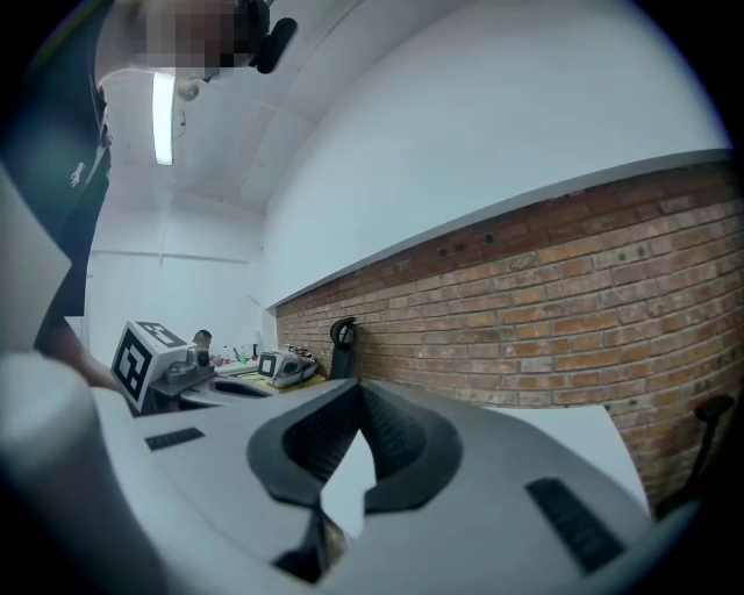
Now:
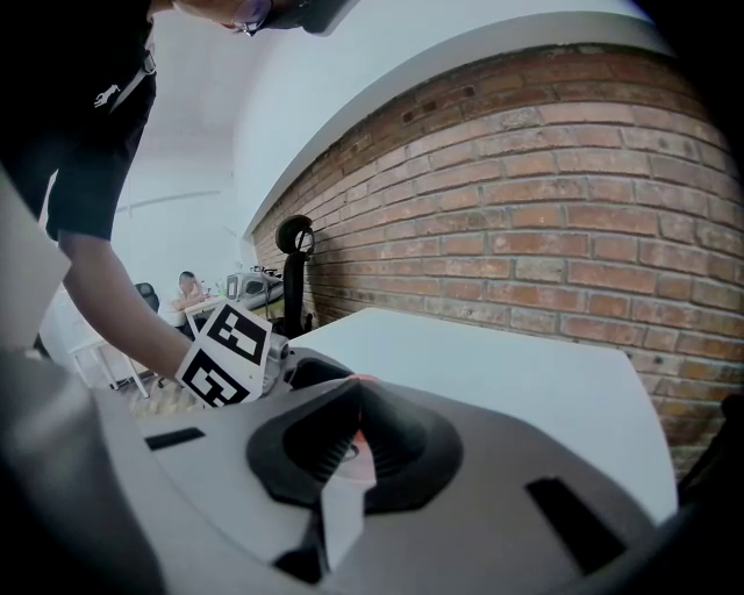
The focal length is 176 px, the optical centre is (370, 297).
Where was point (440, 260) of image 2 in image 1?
[467, 362]
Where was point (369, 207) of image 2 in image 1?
[408, 316]
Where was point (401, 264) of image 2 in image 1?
[436, 363]
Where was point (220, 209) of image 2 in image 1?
[247, 279]
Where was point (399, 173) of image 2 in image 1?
[435, 295]
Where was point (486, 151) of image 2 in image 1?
[500, 287]
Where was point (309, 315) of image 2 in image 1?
hidden
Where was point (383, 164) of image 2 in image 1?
[421, 285]
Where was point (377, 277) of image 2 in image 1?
[414, 371]
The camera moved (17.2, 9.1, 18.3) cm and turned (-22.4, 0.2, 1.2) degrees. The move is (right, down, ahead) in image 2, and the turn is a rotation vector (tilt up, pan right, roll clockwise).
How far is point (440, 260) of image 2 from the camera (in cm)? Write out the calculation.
In image 1: (467, 362)
Lens distortion: too large to triangulate
Estimated depth ≈ 45.6 cm
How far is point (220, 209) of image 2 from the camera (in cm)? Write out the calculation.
In image 1: (247, 279)
Lens distortion: too large to triangulate
Estimated depth ≈ 158.2 cm
